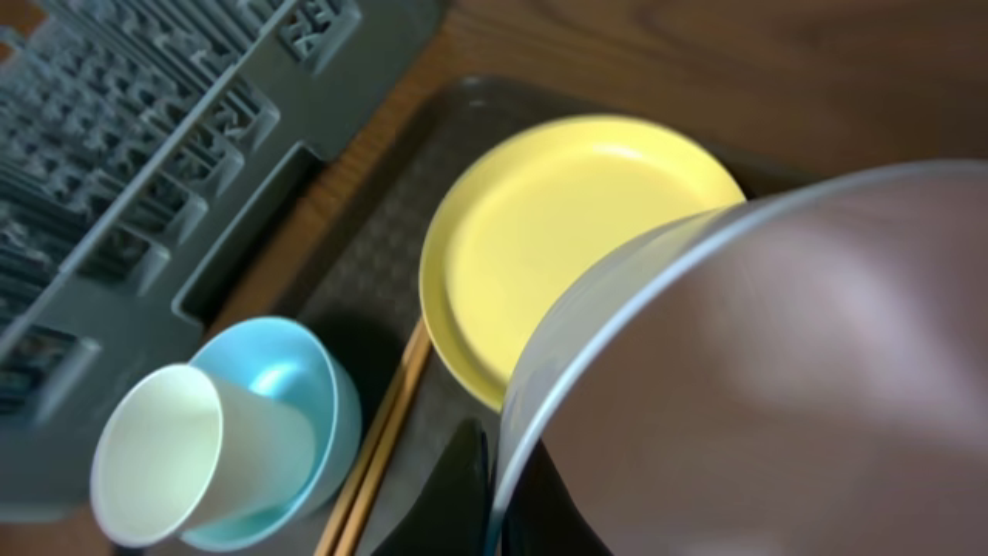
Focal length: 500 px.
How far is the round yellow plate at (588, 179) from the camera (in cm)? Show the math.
Real size ≈ 17.9 cm
Edge pixels: (431, 334), (669, 130)
Size in the image = √((669 − 431)² + (334 − 130)²) = 313 px
Depth = focal length × real size ÷ size in the image = 500 × 17.9 ÷ 313 = 28.6 cm
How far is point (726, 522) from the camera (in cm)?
12.0
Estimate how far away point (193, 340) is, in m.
0.36
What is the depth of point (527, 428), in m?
0.07
